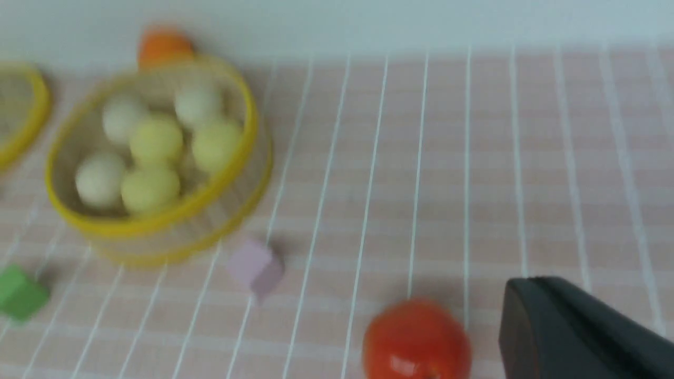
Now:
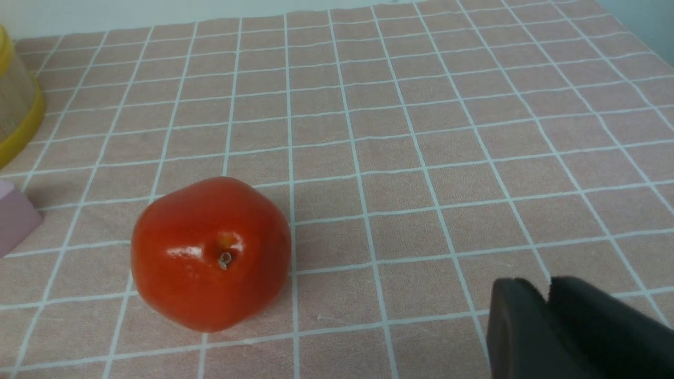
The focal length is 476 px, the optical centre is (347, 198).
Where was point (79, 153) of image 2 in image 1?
[303, 214]
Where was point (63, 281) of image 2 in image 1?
[302, 333]
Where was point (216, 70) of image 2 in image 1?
[405, 138]
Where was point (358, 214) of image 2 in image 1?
hidden
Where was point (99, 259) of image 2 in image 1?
[325, 318]
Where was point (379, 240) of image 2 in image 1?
hidden
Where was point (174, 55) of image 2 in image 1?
[369, 115]
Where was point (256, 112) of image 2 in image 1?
[439, 192]
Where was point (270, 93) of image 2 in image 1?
[452, 171]
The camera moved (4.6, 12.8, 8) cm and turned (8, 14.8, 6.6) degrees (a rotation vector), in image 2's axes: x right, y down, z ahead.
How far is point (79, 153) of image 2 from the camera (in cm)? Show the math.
Same point in image 1: (303, 214)
Lens distortion: small
Corrected for the turn = (303, 214) rotated by (-8, -14.8, -6.6) degrees = (178, 297)
Parallax in y = 297 - 153 = 144 px
Pixels from centre = 297 - 198 = 99 px
Depth = (focal length × move down - pixels from centre × move ahead) / parallax = (476 × 12.8 - 99 × 8) / 144 = (6092.8 - 792) / 144 = 5300.8 / 144 = 36.8 cm
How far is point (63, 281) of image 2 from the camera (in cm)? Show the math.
Same point in image 1: (302, 333)
Lens distortion: small
Corrected for the turn = (302, 333) rotated by (-8, -14.8, -6.6) degrees = (188, 431)
Parallax in y = 431 - 281 = 150 px
Pixels from centre = 431 - 198 = 233 px
Depth = (focal length × move down - pixels from centre × move ahead) / parallax = (476 × 12.8 - 233 × 8) / 150 = (6092.8 - 1864) / 150 = 4228.8 / 150 = 28.2 cm
